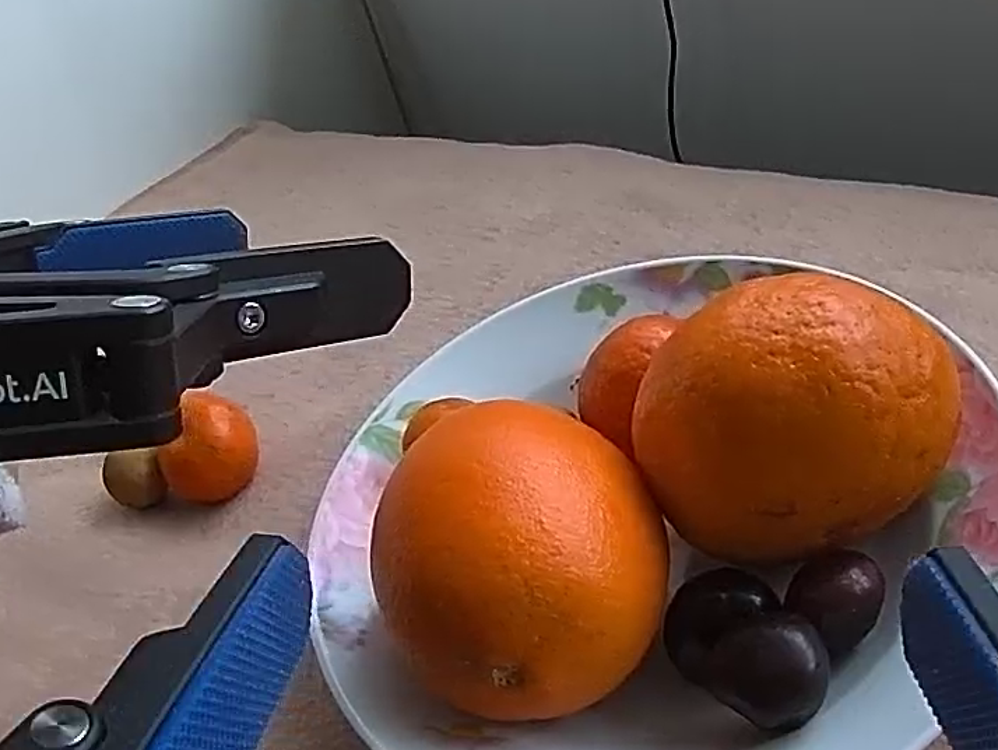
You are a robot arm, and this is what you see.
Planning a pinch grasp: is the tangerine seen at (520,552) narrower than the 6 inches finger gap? yes
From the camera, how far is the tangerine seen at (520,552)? 6.1 inches
